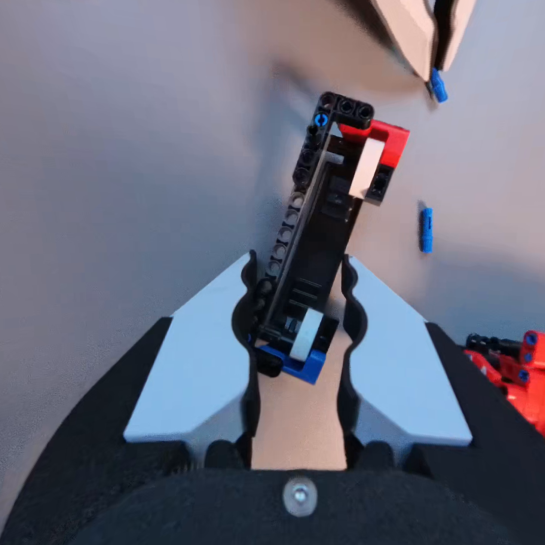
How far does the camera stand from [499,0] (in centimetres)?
15.8

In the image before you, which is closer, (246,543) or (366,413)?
(246,543)

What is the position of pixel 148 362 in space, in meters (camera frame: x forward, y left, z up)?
(0.081, 0.031, -0.024)

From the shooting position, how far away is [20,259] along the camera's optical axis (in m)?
0.155

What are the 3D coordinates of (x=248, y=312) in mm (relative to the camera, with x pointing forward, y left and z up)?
(104, 7, -14)

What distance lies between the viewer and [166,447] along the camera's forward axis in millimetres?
61

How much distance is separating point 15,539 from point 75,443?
0.051 feet

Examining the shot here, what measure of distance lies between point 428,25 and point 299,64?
0.060m

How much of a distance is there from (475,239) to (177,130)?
168 mm

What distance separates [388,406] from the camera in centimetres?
6.4

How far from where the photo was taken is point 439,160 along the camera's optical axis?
0.521 ft

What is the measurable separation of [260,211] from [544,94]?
17.4cm

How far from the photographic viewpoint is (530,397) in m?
0.113

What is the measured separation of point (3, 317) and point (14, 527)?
13.3 centimetres

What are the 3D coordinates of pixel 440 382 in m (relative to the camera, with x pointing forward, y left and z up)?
(0.068, -0.041, -0.027)

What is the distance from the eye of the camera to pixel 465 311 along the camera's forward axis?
0.525 ft

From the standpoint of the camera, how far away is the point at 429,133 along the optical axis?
159 mm

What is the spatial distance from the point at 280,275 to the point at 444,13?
0.446 feet

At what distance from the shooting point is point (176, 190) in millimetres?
156
